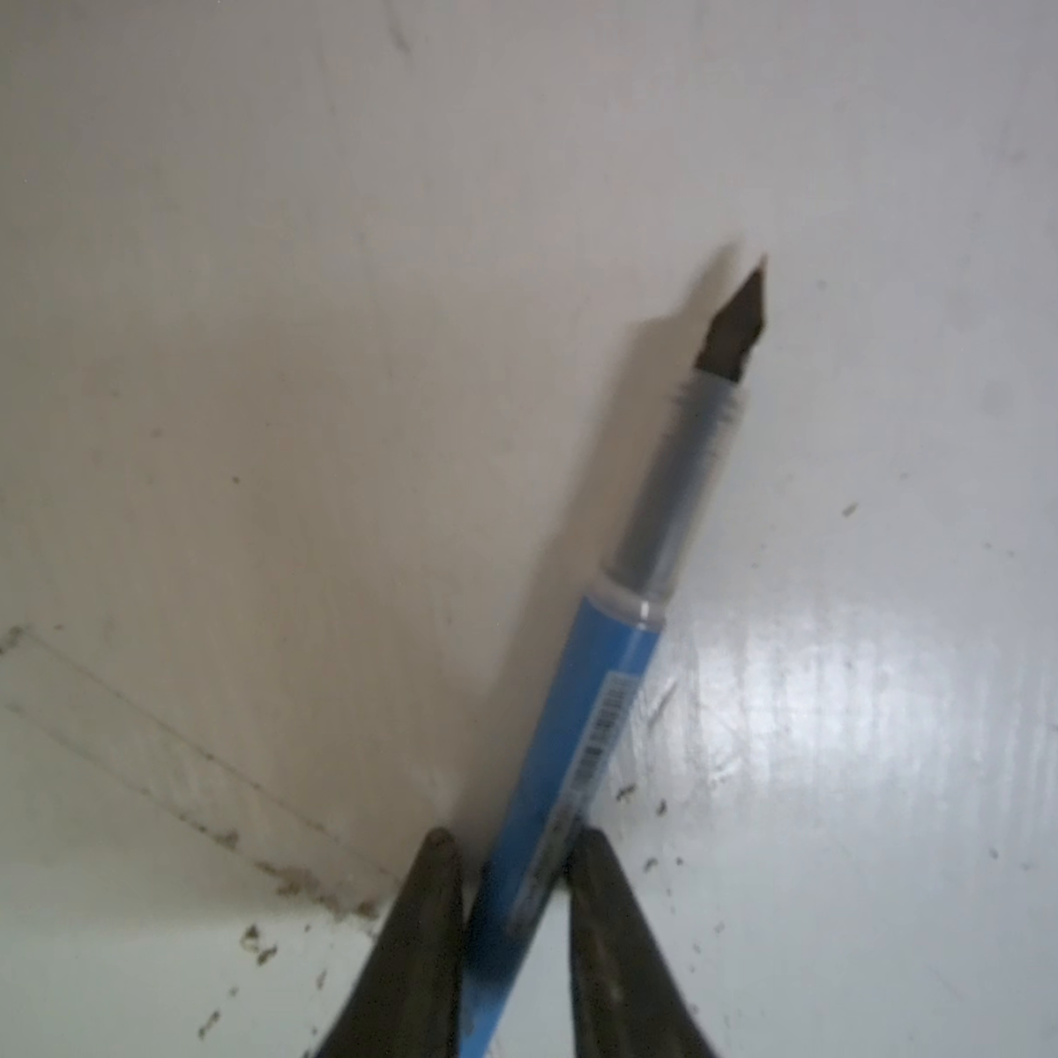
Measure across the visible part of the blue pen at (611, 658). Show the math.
Actual span ≈ 1.1 cm
Edges: (567, 642), (644, 670)
Span in the image = sqrt((644 - 567)^2 + (670 - 642)^2) = 82 px
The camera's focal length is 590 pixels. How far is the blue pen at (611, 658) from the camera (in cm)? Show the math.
Distance = focal length * actual span / span in the image = 590 * 1.1 / 82 = 7.9 cm
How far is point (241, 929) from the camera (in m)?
0.100
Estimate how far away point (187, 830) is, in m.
0.096
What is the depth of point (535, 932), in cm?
9.4
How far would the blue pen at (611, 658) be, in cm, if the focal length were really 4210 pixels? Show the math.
Distance = focal length * actual span / span in the image = 4210 * 1.1 / 82 = 56.5 cm
